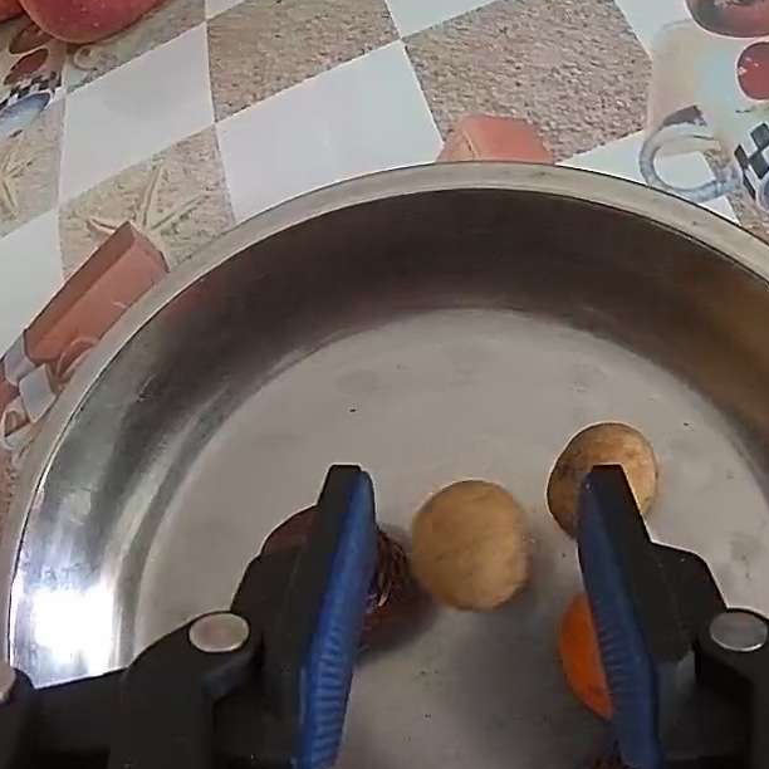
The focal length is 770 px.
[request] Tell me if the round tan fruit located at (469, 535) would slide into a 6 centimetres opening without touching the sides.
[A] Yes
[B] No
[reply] A
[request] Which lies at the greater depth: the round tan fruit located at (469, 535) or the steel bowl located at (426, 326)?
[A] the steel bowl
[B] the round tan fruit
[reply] A
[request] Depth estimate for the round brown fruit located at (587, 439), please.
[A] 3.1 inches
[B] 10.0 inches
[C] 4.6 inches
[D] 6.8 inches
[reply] D
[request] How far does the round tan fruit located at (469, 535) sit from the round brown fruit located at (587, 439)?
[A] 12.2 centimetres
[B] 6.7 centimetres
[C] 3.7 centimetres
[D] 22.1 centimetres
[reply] C
